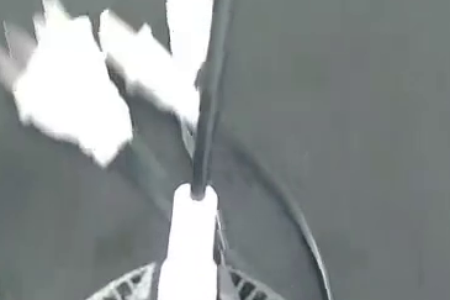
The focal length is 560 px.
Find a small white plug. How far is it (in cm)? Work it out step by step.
Position in the image: (54, 74)
Opposite edges: (36, 33), (101, 164)
Size in pixels = sqrt((101 - 36)^2 + (164 - 33)^2) = 146 px
Physical size: about 6.2 cm
Distance from the camera = focal length * physical size / size in pixels = 560 * 6.2 / 146 = 23.8 cm
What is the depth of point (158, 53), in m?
0.247
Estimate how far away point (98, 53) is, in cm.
23.7
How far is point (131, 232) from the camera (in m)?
0.222
